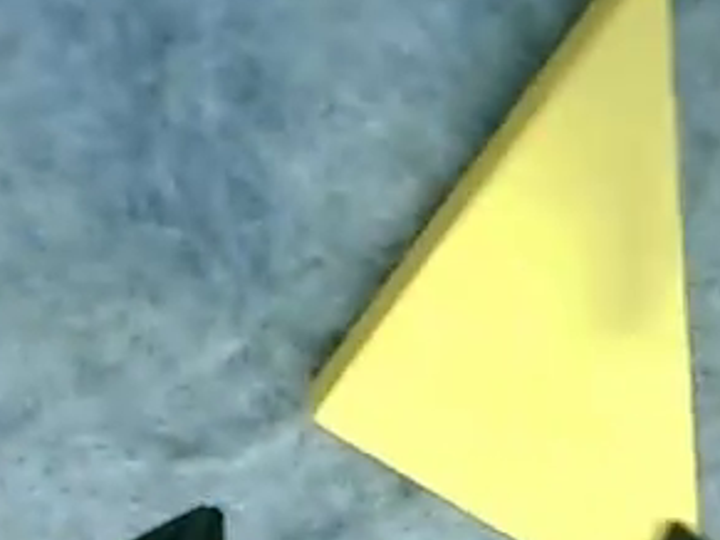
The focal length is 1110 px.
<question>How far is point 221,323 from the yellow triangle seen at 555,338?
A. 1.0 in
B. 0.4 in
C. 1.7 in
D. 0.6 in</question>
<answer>C</answer>
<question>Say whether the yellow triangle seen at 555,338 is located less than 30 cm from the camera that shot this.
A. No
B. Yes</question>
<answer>B</answer>
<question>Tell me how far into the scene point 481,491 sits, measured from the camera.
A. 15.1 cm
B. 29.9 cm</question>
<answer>A</answer>
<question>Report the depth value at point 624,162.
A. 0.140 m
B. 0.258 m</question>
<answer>A</answer>
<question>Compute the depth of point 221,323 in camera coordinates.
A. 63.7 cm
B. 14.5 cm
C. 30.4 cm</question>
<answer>B</answer>
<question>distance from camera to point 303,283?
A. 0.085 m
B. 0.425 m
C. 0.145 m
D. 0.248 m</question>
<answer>C</answer>
